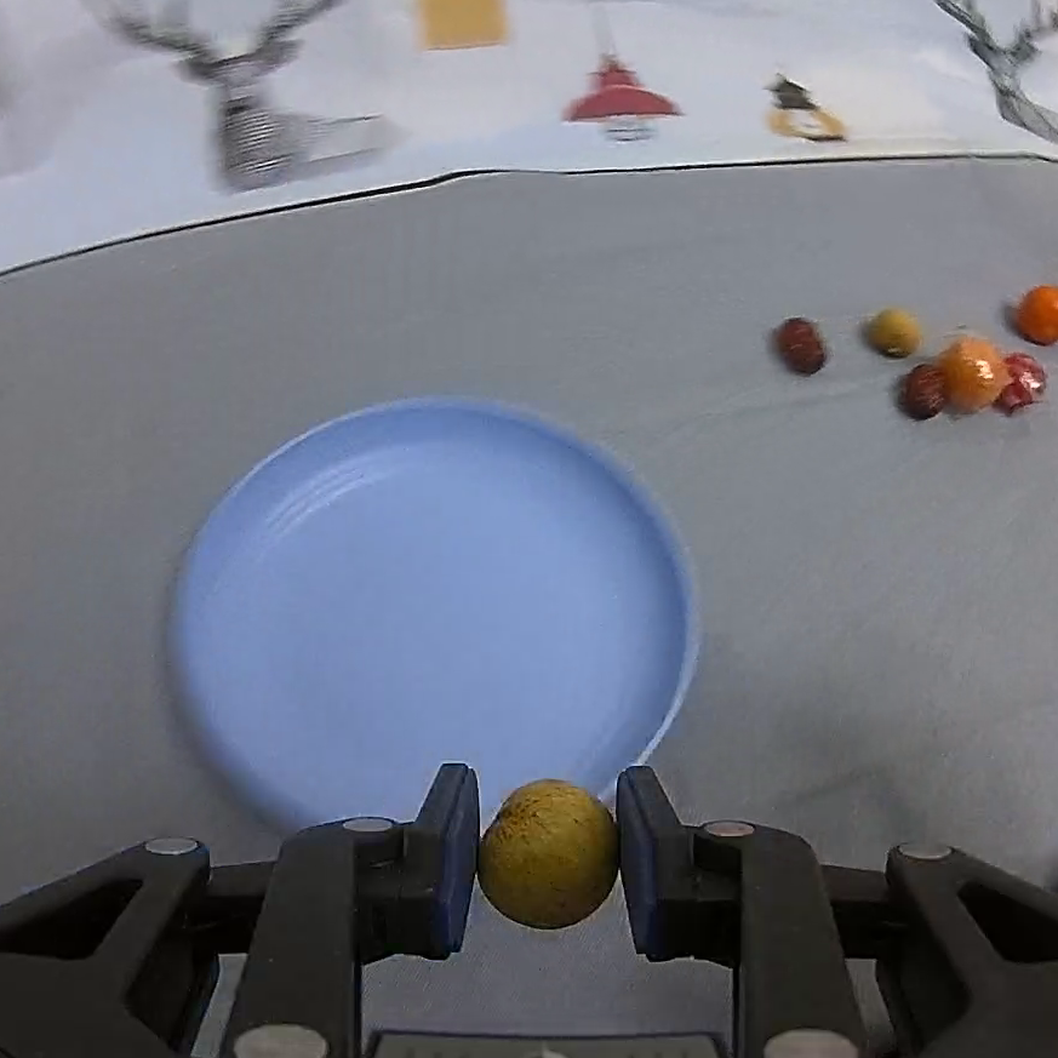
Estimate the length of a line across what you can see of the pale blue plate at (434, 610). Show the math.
Physical size ≈ 20.2 cm
Opposite edges: (168, 638), (686, 573)
Apparent size = √((686 − 168)² + (638 − 573)²) = 522 px
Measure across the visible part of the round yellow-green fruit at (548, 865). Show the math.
Physical size ≈ 2.2 cm
Opposite edges: (548, 779), (548, 930)
Apparent size = 930 − 779 = 151 px
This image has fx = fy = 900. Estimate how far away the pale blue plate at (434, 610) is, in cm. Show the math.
Distance = focal length × physical size / apparent size = 900 × 20.2 / 522 = 34.8 cm
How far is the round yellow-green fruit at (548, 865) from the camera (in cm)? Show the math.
Distance = focal length × physical size / apparent size = 900 × 2.2 / 151 = 13.1 cm
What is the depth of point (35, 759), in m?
0.308
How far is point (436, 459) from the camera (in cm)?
38.8
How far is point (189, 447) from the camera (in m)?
0.394
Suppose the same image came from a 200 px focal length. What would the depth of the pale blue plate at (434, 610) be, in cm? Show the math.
Distance = focal length × physical size / apparent size = 200 × 20.2 / 522 = 7.7 cm
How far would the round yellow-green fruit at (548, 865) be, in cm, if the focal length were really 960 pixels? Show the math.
Distance = focal length × physical size / apparent size = 960 × 2.2 / 151 = 14.0 cm
